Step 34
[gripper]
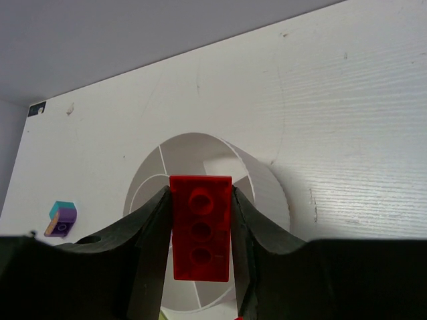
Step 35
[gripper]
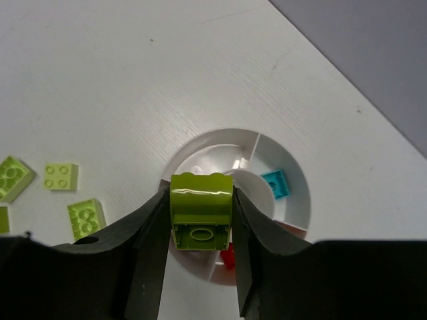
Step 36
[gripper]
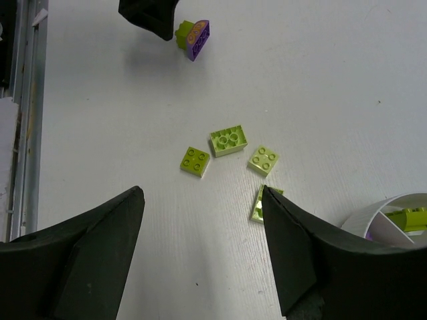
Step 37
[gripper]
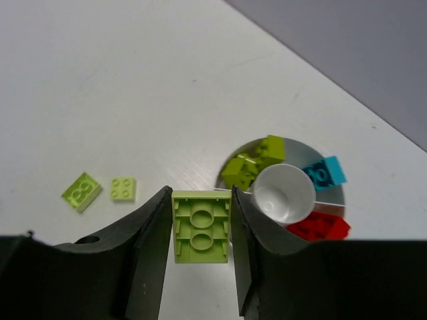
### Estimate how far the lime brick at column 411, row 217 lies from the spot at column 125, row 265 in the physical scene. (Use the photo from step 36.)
12 inches

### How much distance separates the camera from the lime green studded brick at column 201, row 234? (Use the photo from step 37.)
6 inches

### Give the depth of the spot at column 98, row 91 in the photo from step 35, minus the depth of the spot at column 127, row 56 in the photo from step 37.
-5 inches

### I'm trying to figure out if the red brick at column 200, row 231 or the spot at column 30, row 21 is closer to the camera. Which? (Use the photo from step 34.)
the red brick at column 200, row 231

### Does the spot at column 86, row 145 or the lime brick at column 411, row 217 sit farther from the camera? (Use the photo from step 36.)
the spot at column 86, row 145

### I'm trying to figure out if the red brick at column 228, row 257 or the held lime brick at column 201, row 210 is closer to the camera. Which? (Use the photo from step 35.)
the held lime brick

